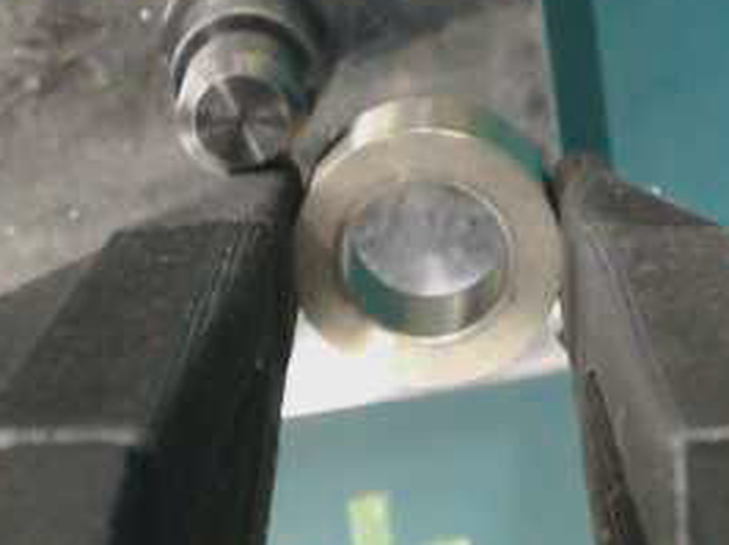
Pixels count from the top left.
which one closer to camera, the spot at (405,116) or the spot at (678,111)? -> The spot at (405,116)
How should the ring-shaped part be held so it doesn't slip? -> Grip it evenly on opposite sides of its outer rim and keep it level.
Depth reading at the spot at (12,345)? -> 10.7cm
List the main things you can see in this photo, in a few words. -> Two dark gripper jaws, metal ring, metal cylindrical part, teal surface
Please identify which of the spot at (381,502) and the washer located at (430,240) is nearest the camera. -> The washer located at (430,240)
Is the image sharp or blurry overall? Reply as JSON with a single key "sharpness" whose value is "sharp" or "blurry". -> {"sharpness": "blurry"}
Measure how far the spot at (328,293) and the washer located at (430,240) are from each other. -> 5.7cm
